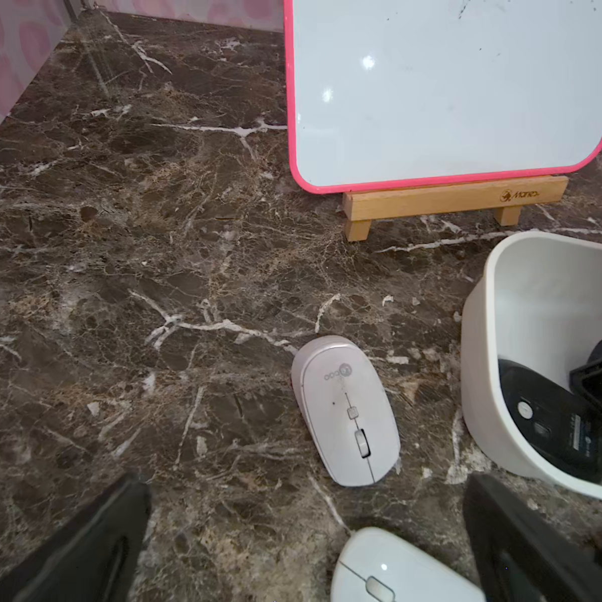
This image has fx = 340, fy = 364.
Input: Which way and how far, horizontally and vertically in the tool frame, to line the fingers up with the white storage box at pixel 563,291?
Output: 22 cm to the right and 3 cm down
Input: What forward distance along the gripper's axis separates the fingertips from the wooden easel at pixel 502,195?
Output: Roughly 23 cm
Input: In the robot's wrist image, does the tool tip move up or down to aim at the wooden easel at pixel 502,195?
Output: Up
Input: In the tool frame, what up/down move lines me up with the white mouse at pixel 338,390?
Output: 6 cm down
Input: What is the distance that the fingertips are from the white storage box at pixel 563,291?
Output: Roughly 29 cm
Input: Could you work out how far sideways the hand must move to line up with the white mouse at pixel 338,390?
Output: 2 cm to the right
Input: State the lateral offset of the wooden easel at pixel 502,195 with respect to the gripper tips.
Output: 16 cm to the right
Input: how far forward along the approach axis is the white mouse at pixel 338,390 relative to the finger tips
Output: Roughly 11 cm
